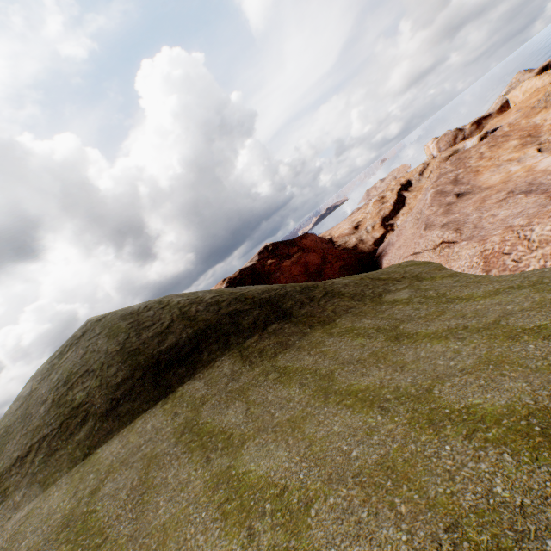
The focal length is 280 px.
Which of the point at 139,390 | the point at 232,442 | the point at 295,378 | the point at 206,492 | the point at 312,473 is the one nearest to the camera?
the point at 312,473

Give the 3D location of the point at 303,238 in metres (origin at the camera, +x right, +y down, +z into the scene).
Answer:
(3.43, -4.49, 33.81)

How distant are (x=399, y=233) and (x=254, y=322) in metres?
23.9

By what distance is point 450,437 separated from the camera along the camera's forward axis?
4.00m

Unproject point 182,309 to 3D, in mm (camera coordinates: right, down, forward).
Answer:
(-5240, 1907, 15453)

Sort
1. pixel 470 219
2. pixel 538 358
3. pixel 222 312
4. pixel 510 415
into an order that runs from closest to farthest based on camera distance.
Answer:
1. pixel 510 415
2. pixel 538 358
3. pixel 222 312
4. pixel 470 219

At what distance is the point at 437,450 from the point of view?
387 cm

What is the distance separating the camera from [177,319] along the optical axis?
14461 millimetres

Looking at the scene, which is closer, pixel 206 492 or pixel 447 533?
pixel 447 533

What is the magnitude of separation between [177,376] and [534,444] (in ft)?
35.8

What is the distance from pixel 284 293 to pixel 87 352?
1066 centimetres

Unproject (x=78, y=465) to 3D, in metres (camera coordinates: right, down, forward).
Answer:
(-6.45, 6.22, 9.03)

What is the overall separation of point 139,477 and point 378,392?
6425 mm

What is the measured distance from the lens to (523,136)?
84.6ft

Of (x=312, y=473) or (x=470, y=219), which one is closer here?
(x=312, y=473)

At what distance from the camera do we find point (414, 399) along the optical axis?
5.42 metres

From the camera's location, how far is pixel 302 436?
5855mm

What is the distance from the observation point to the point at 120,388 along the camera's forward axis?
11.3 m

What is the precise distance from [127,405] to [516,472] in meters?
11.6

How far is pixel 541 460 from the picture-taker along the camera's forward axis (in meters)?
3.09

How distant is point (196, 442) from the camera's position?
24.6 feet

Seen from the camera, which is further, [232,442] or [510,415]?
[232,442]

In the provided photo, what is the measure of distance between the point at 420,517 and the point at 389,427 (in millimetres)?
1965
